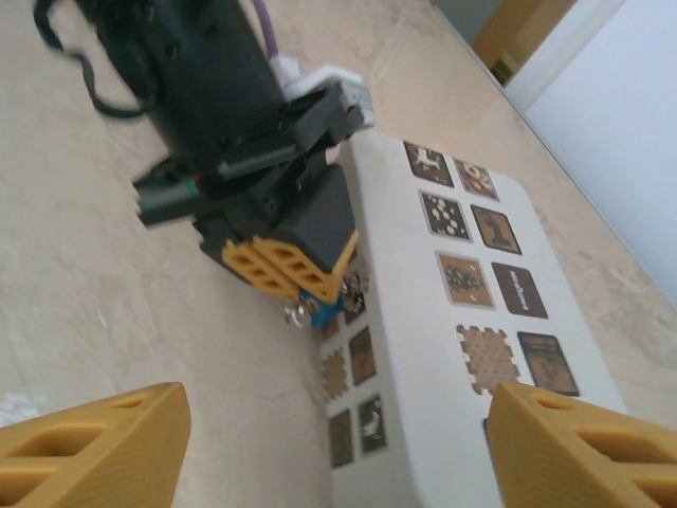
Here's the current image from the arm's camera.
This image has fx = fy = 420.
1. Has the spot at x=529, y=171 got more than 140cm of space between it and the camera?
No
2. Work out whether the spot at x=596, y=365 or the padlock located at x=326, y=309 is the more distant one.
The spot at x=596, y=365, by depth.
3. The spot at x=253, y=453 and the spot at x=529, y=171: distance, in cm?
49.6cm
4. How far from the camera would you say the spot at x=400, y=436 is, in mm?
Roughly 190mm from the viewpoint.
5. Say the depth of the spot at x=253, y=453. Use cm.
Approximately 24.8cm.
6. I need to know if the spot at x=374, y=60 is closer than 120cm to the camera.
Yes
